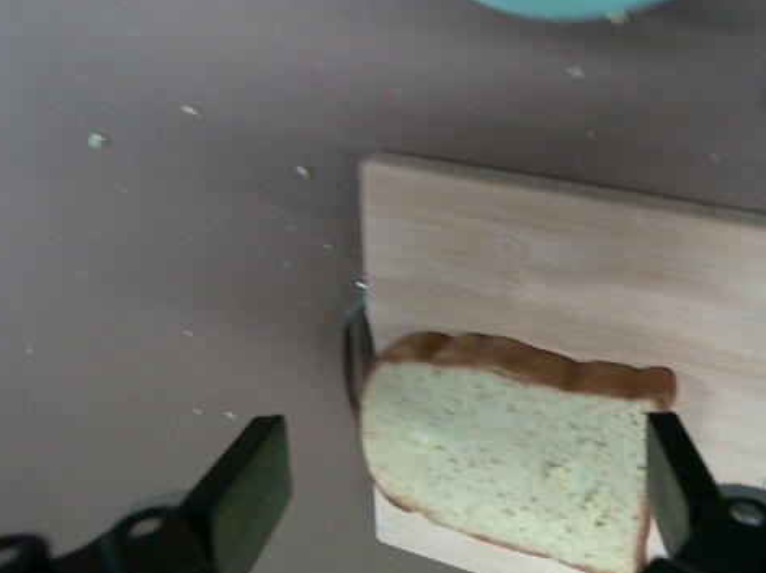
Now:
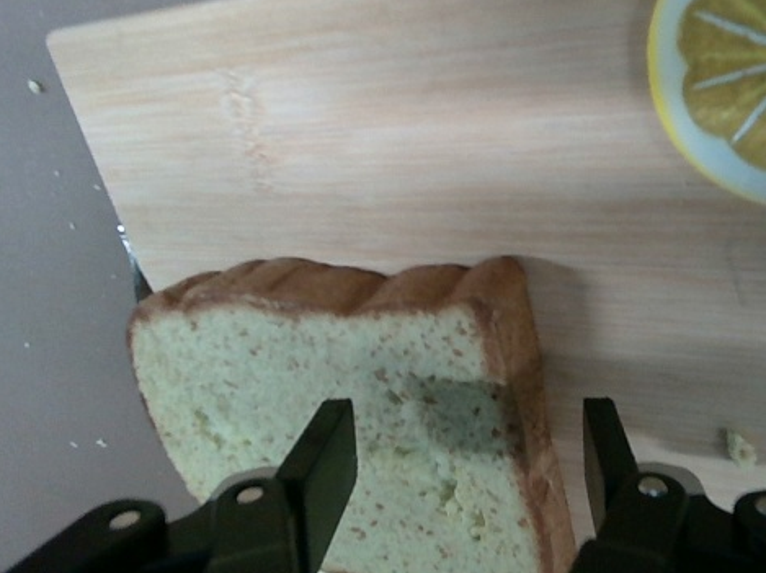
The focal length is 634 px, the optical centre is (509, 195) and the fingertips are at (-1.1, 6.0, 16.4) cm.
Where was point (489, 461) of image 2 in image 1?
[629, 482]
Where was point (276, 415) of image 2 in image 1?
[479, 436]
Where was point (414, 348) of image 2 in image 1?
[606, 415]
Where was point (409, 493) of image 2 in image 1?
[562, 494]
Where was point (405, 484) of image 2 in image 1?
[563, 488]
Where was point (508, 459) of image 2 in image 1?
[643, 483]
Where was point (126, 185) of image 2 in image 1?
[387, 265]
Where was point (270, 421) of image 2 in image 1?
[471, 439]
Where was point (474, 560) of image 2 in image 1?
[591, 537]
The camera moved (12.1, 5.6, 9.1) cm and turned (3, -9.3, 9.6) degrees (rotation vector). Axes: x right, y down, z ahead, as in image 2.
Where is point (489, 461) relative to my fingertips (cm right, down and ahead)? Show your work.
In image 1: (629, 482)
Lens distortion: small
With the camera's turn undone = (629, 482) rotated by (-3, 9.3, -9.6) degrees = (798, 504)
Shift in x = 798 - 489 = 309 px
Pixels from centre = 798 - 509 = 289 px
Depth = (focal length × move right - pixels from centre × move ahead) / shift = (634 × 12.1 - 289 × 9.1) / 309 = (7671.4 - 2629.9) / 309 = 5041.5 / 309 = 16.3 cm
Right of the camera = (x - centre x) × depth / focal length = (489 - 509) × 16.3 / 634 = -0.5 cm
Down from the camera = (y - centre y) × depth / focal length = (461 - 195) × 16.3 / 634 = 6.8 cm
From the fingertips = (right, down, depth) - fingertips = (-0.5, 6.8, 16.3) - (-1.1, 6.0, 16.4) = (0.6, 0.8, -0.1) cm
Is that point where the fingertips would close? yes
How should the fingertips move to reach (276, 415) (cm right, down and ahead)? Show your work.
In image 1: (479, 436)
Lens distortion: small
With the camera's turn undone = (479, 436) rotated by (-3, 9.3, -9.6) degrees = (627, 471)
Shift in x = 627 - 276 = 351 px
Pixels from centre = 627 - 509 = 118 px
Depth = (focal length × move right - pixels from centre × move ahead) / shift = (634 × 12.1 - 118 × 9.1) / 351 = (7671.4 - 1073.8) / 351 = 6597.6 / 351 = 18.8 cm
Right of the camera = (x - centre x) × depth / focal length = (276 - 509) × 18.8 / 634 = -6.9 cm
Down from the camera = (y - centre y) × depth / focal length = (415 - 195) × 18.8 / 634 = 6.5 cm
From the fingertips = (right, down, depth) - fingertips = (-6.9, 6.5, 18.8) - (-1.1, 6.0, 16.4) = (-5.8, 0.5, 2.4) cm
Is that point where the fingertips would close? no
